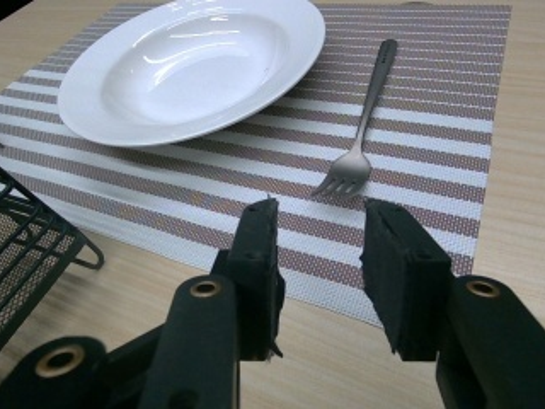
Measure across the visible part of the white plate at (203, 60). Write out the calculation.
Actual size ≈ 20.1 cm
Edge pixels: (60, 110), (322, 23)
Size in pixels = √((322 - 60)² + (110 - 23)²) = 276 px
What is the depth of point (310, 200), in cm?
21.9
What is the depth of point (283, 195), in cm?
22.5
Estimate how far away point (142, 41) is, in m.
0.331
